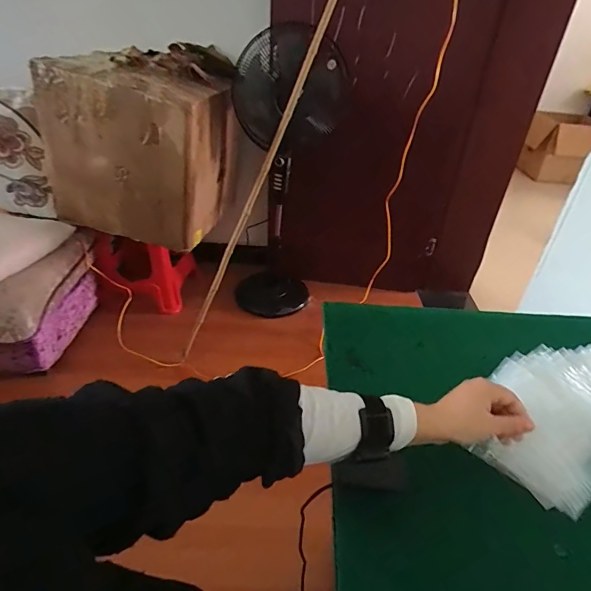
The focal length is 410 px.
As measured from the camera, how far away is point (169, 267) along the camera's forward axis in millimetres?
1839

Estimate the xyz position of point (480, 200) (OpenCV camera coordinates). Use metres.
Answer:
(0.831, -0.424, 1.791)

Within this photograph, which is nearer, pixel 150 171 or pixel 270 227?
pixel 150 171

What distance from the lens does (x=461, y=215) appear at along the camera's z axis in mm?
1828

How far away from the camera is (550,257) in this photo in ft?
3.38

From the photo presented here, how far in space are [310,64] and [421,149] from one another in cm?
58.4

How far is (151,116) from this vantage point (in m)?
1.22

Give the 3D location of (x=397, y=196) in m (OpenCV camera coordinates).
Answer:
(0.439, -0.423, 1.736)

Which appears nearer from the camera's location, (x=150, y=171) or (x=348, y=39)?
(x=150, y=171)

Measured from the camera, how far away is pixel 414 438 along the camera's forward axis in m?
0.42

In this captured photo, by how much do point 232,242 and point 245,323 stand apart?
47.4 cm

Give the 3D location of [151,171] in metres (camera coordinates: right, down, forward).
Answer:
(-0.470, -0.405, 1.360)

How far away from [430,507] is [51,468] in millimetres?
410

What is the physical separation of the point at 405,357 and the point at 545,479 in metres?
0.25

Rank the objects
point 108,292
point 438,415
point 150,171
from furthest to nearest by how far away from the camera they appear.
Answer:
1. point 108,292
2. point 150,171
3. point 438,415

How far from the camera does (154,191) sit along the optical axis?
1401mm

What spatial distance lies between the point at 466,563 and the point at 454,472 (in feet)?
0.30

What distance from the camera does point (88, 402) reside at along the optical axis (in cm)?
41.0

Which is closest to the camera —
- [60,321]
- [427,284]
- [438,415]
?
[438,415]

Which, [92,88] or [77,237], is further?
[77,237]

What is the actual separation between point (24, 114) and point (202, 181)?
67.4cm

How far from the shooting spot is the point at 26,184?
1485 millimetres

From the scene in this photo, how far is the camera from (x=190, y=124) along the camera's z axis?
48.80 inches
